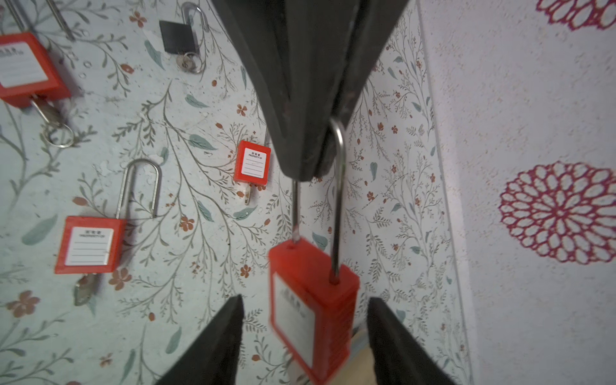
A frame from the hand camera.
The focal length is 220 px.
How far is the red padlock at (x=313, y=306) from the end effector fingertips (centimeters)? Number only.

1.9

